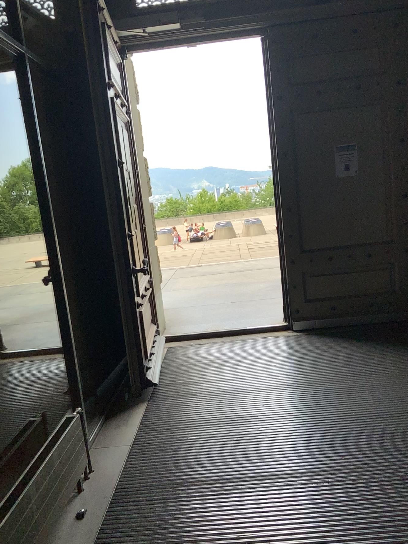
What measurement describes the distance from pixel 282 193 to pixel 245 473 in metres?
2.92

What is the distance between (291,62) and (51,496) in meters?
4.13

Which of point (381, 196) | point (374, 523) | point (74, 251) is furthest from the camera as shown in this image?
point (381, 196)

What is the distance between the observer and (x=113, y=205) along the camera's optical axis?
3456 mm

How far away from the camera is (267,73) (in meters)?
4.71

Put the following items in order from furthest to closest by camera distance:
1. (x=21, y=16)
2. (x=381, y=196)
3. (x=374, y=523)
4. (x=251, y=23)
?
(x=381, y=196)
(x=251, y=23)
(x=21, y=16)
(x=374, y=523)

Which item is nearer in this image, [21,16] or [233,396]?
[21,16]

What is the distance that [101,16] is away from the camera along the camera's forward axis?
3.36 meters

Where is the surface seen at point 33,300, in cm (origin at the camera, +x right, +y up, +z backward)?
(-125, -21, -360)

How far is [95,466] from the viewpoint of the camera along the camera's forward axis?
2770 mm

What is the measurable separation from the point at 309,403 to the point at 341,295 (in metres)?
1.87

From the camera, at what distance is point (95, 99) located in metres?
3.42

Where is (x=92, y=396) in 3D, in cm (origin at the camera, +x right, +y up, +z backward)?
(-80, -90, -354)

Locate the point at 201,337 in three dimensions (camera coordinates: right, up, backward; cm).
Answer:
(-3, -66, -495)

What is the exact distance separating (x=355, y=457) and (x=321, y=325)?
7.87 feet

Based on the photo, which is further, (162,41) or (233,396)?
(162,41)

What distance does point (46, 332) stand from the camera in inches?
144

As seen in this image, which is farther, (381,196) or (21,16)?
(381,196)

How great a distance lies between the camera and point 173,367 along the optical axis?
14.0 feet

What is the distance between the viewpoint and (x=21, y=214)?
3533mm

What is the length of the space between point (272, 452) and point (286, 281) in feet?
7.90

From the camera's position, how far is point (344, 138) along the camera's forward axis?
4.69 metres

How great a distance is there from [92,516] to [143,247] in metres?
2.92
